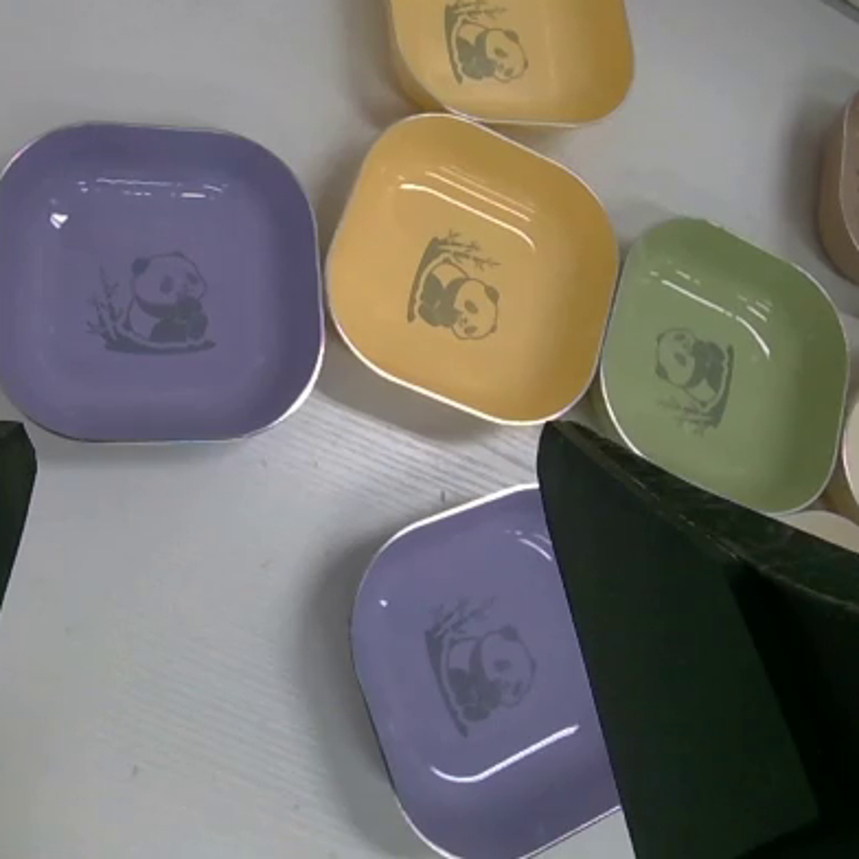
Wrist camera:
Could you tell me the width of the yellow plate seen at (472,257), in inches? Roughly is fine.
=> 5
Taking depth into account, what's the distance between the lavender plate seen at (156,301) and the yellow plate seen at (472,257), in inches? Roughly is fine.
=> 6
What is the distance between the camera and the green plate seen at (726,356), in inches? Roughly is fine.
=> 19
